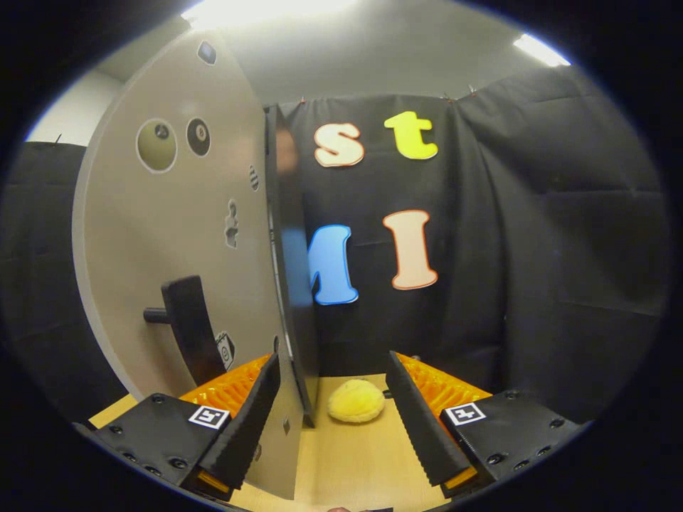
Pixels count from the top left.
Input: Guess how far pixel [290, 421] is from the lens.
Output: 35.6 cm or so.
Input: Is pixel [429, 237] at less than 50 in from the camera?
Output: Yes
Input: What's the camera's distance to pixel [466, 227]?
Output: I'd say 72.4 cm.
